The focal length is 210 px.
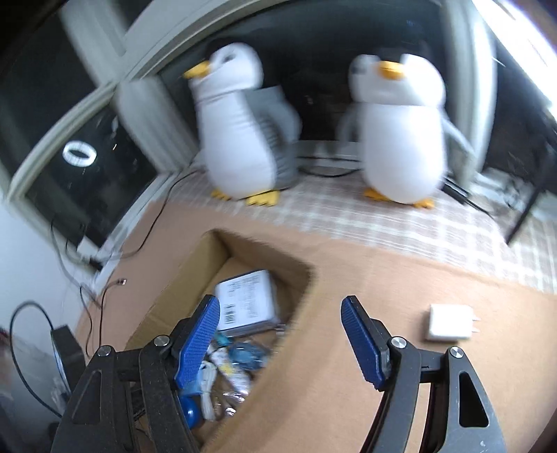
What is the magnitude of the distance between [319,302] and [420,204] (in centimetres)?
20.0

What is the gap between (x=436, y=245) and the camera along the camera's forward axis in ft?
0.72

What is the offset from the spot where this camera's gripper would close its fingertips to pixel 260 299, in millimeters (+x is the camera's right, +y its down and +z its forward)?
(-21, 24, 90)

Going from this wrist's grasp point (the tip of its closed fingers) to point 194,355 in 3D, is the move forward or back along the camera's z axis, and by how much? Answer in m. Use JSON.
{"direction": "back", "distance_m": 0.053}

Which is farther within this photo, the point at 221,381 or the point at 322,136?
the point at 322,136

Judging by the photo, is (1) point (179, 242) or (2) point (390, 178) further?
(1) point (179, 242)

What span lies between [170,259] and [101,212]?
0.34 m

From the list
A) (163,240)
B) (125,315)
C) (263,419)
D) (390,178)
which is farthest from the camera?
(163,240)

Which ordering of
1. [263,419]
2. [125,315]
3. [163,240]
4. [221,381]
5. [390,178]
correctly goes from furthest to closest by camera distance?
[163,240] > [125,315] > [390,178] > [221,381] > [263,419]

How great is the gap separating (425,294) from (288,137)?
275mm

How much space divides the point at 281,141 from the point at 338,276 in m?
0.22

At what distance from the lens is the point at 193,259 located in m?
0.27

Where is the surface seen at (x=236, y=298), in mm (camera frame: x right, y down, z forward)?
(-47, 63, 231)

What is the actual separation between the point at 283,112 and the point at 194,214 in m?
0.27

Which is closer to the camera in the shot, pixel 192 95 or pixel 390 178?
pixel 390 178

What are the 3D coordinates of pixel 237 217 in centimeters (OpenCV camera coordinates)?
(-7.3, -4.3, 36.9)

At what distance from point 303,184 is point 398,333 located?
0.28m

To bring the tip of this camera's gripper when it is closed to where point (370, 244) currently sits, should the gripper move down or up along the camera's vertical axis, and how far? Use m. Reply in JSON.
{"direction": "up", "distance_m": 0.033}

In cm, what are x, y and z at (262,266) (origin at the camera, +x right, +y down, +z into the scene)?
(-2.1, 3.1, 26.9)

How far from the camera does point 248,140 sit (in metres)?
0.30

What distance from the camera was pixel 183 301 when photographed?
0.875 feet

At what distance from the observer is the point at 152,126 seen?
467 millimetres

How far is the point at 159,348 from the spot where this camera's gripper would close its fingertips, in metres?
0.08

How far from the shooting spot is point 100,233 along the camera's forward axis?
1.356 feet

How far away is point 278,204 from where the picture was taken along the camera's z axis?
35.7 cm

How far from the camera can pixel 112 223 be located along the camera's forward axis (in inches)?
19.54

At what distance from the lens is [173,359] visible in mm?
65
